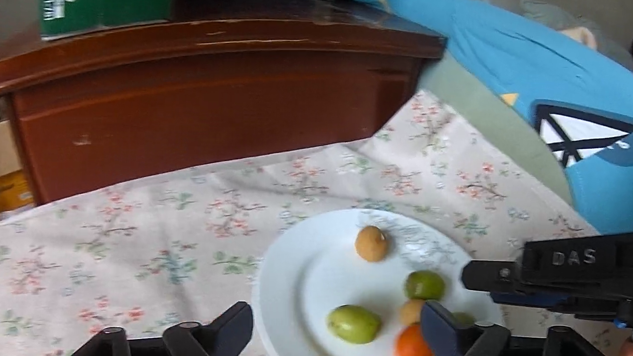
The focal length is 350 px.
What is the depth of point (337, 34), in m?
0.301
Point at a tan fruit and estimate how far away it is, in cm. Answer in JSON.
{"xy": [411, 312], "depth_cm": 24.8}
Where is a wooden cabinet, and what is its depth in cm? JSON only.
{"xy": [206, 100], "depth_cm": 29.8}
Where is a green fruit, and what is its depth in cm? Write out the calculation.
Position in the image: (354, 324)
Endpoints: (329, 312), (376, 336)
Size in the image = sqrt((376 - 329)^2 + (336 - 312)^2) = 53 px
Physical size ≈ 3.6 cm
Distance = focal length * physical size / size in the image = 350 * 3.6 / 53 = 23.8 cm
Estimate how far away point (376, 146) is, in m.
0.437
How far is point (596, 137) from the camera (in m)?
0.249
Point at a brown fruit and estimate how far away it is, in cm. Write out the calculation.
Position in the image: (371, 242)
Endpoints: (357, 235), (387, 253)
Size in the image = sqrt((387 - 357)^2 + (253 - 235)^2) = 35 px
Physical size ≈ 3.2 cm
Distance = focal length * physical size / size in the image = 350 * 3.2 / 35 = 32.0 cm
